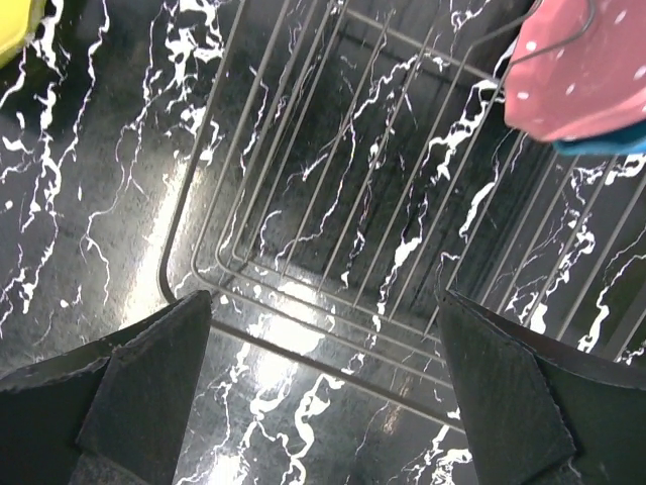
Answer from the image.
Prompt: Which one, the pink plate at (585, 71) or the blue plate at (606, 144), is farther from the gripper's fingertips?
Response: The pink plate

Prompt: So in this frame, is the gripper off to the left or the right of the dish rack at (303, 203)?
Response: Right

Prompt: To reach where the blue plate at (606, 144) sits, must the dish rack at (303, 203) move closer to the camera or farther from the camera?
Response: Closer

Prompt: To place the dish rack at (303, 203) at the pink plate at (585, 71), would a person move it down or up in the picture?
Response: Up

